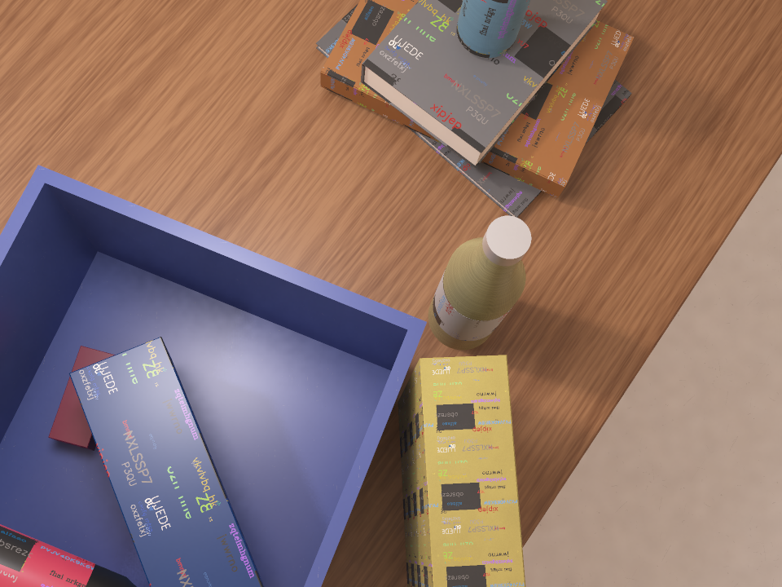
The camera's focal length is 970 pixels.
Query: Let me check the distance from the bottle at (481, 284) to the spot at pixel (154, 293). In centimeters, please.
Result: 31.1 cm
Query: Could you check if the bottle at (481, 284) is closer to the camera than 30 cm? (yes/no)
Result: no
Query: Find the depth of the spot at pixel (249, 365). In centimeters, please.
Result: 83.9 cm
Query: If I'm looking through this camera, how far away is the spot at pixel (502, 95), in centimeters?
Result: 84.0 cm
